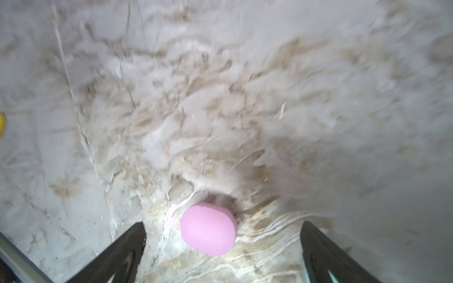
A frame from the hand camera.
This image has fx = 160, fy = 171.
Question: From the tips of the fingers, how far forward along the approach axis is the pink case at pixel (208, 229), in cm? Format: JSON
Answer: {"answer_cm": 4.7}

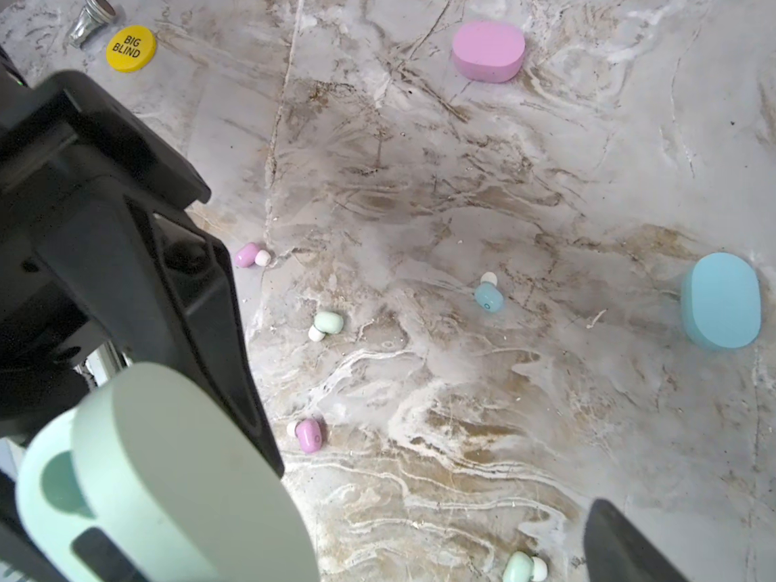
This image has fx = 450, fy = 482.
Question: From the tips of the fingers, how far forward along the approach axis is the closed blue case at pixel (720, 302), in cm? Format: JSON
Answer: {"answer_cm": 19.1}

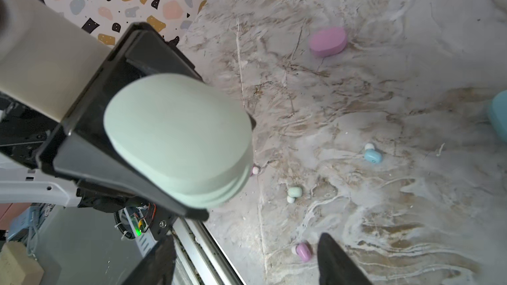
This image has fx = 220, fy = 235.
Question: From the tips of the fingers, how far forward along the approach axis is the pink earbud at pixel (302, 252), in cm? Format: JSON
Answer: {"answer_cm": 13.6}

